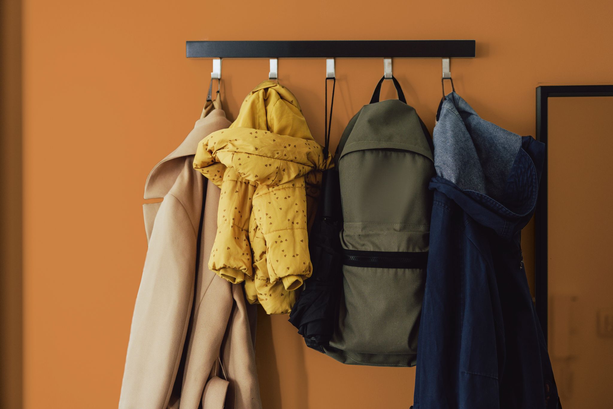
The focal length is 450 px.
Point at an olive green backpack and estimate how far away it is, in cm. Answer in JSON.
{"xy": [383, 232], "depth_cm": 68.8}
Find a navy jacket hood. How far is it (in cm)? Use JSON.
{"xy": [486, 168], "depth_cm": 73.3}
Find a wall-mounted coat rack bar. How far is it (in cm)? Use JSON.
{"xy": [336, 49], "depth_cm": 80.6}
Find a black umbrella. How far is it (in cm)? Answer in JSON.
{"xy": [324, 269], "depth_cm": 70.3}
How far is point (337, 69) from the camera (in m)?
0.82
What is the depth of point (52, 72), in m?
0.84
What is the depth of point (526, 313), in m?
0.69
